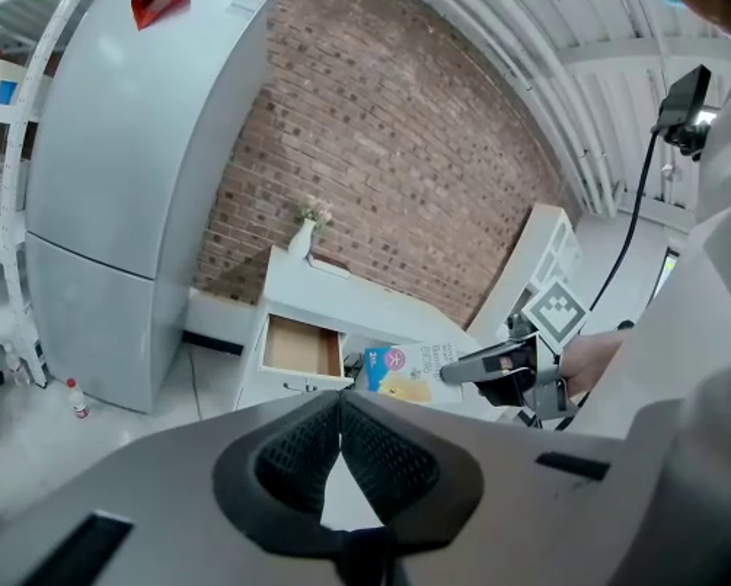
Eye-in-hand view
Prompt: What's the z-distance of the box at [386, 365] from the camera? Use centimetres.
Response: The camera is 31 centimetres from the box at [386, 365].

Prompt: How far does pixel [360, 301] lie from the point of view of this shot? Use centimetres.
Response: Depth: 105 centimetres.

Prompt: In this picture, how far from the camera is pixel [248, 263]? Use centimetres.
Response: Its depth is about 115 centimetres.

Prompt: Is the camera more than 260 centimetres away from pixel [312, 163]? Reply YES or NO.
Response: NO

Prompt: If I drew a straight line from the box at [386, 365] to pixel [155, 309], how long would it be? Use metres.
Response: Around 0.74 metres.

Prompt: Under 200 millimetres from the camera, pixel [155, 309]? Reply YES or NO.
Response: NO

